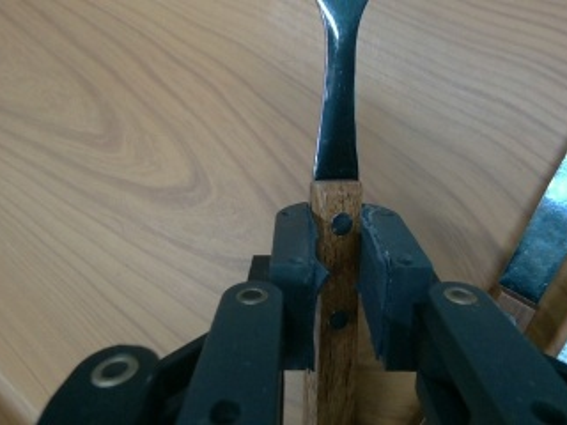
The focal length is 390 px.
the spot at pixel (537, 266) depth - 113 mm
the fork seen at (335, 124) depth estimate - 89 mm
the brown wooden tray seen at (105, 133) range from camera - 169 mm
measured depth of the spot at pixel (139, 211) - 159 mm
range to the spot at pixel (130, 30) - 172 mm
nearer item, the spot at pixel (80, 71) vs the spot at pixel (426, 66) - The spot at pixel (426, 66)
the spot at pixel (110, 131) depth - 168 mm
